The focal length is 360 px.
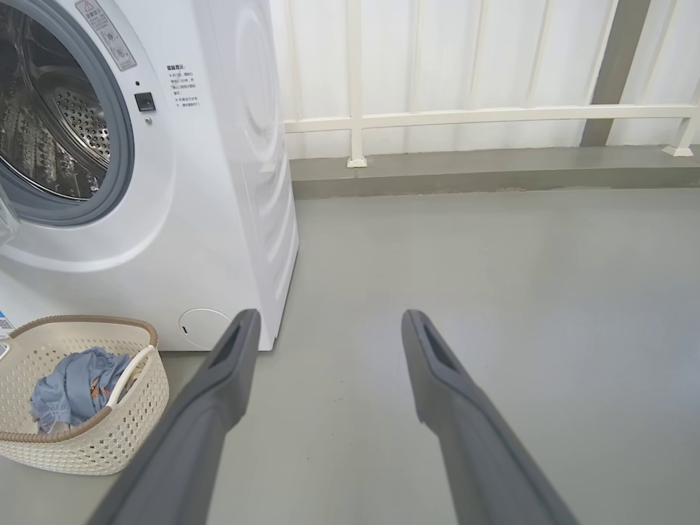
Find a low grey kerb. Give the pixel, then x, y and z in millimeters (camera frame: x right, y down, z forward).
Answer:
(508,171), at (519, -298, 1234)

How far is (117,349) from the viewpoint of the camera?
0.584 meters

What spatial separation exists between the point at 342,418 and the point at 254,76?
55.0 cm

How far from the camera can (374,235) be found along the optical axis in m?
1.038

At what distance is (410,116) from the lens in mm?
1168

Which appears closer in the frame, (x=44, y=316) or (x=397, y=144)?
(x=44, y=316)

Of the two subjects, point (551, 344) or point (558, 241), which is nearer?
point (551, 344)

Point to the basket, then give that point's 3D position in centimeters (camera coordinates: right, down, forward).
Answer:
(57, 445), at (-35.4, 22.4, 40.0)

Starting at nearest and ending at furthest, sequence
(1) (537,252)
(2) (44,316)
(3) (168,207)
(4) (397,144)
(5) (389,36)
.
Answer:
(3) (168,207)
(2) (44,316)
(1) (537,252)
(5) (389,36)
(4) (397,144)

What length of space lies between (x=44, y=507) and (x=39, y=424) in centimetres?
11.2

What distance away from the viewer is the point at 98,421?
41.0 centimetres

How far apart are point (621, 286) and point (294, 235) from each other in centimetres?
72.6

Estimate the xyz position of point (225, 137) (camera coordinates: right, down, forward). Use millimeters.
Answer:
(-156, -157, 442)

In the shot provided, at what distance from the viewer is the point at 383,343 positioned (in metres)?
0.691

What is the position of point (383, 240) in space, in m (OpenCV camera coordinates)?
(0.092, -0.058, 1.014)

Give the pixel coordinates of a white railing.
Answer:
(508, 114)

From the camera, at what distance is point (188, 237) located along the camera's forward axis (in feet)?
1.672

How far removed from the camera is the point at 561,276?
0.848 metres

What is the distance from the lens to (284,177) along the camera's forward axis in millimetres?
766

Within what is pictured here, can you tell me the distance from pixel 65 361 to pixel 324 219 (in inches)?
30.99
